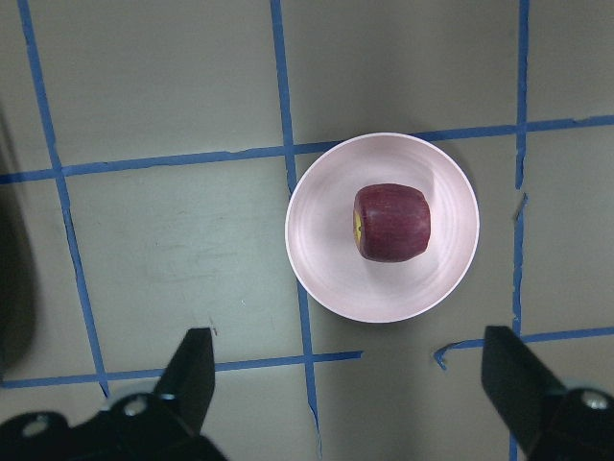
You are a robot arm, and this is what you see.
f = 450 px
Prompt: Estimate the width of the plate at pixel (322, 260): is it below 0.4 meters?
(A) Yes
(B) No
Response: A

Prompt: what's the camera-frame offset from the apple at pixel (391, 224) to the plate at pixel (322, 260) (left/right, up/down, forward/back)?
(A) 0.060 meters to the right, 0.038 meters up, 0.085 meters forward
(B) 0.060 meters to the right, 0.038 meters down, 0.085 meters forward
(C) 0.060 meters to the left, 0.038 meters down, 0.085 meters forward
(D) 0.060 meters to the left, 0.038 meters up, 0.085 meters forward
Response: C

